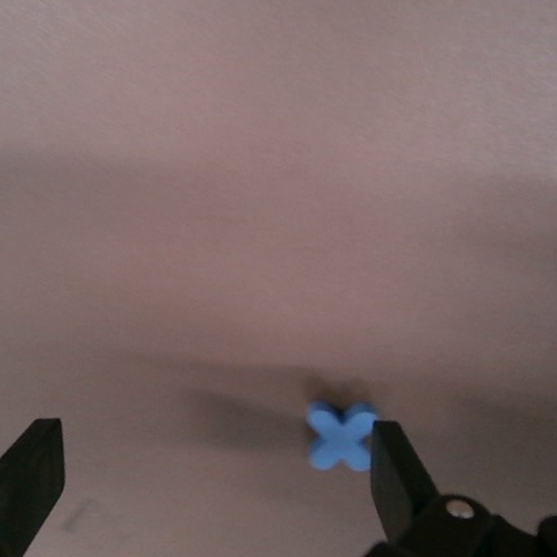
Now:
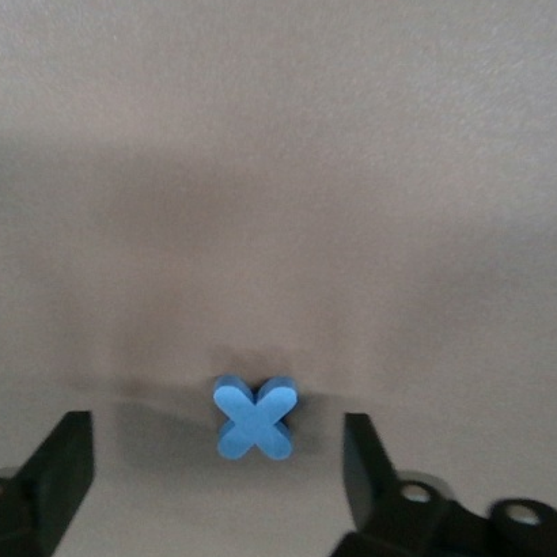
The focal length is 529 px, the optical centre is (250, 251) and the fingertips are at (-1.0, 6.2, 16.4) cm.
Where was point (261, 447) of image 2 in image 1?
[346, 461]
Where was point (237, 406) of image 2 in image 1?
[326, 426]
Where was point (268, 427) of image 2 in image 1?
[352, 444]
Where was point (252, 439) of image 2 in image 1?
[338, 453]
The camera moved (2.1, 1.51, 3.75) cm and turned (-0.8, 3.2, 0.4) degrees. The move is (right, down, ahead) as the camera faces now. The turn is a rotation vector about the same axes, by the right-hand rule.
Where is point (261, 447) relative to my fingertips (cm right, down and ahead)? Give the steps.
Same point in image 1: (346, 461)
Lens distortion: small
Corrected for the turn = (346, 461) rotated by (0.8, -3.2, -0.4) degrees = (317, 450)
Parallax in x = 317 − 261 = 56 px
Pixels from centre = 317 − 250 = 67 px
Depth = (focal length × move right − pixels from centre × move ahead) / parallax = (529 × 2.1 − 67 × 3.75) / 56 = (1110.9 − 251.25) / 56 = 859.65 / 56 = 15.4 cm
Right of the camera = (x − centre x) × depth / focal length = (261 − 250) × 15.4 / 529 = 0.3 cm
Down from the camera = (y − centre y) × depth / focal length = (447 − 251) × 15.4 / 529 = 5.7 cm
From the fingertips = (right, down, depth) − fingertips = (0.3, 5.7, 15.4) − (-1.0, 6.2, 16.4) = (1.3, -0.5, -1.0) cm
Between the fingers? yes
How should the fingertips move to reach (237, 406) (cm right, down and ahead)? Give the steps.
Same point in image 1: (326, 426)
Lens distortion: small
Corrected for the turn = (326, 426) rotated by (0.8, -3.2, -0.4) degrees = (297, 416)
Parallax in x = 297 − 237 = 60 px
Pixels from centre = 297 − 250 = 47 px
Depth = (focal length × move right − pixels from centre × move ahead) / parallax = (529 × 2.1 − 47 × 3.75) / 60 = (1110.9 − 176.25) / 60 = 934.65 / 60 = 15.6 cm
Right of the camera = (x − centre x) × depth / focal length = (237 − 250) × 15.6 / 529 = -0.4 cm
Down from the camera = (y − centre y) × depth / focal length = (406 − 251) × 15.6 / 529 = 4.6 cm
From the fingertips = (right, down, depth) − fingertips = (-0.4, 4.6, 15.6) − (-1.0, 6.2, 16.4) = (0.6, -1.6, -0.8) cm
Between the fingers? maybe
